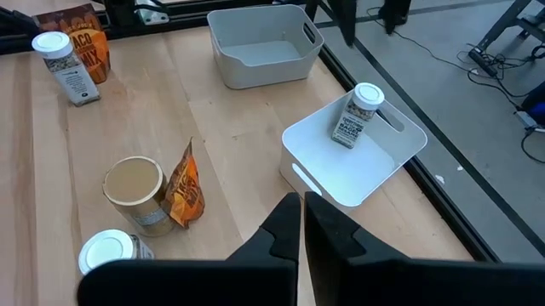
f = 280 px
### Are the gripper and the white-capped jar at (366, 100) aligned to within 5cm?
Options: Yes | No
No

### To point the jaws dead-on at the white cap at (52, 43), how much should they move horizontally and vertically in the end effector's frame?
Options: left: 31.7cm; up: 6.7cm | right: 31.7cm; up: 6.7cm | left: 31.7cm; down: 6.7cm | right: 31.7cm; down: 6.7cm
left: 31.7cm; up: 6.7cm

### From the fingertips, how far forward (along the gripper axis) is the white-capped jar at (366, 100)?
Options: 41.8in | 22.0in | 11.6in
11.6in

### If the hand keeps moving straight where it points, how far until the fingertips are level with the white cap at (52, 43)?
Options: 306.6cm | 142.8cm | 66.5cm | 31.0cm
31.0cm

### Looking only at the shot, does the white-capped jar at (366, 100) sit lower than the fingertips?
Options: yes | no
no

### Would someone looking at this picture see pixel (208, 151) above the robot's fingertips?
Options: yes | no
yes

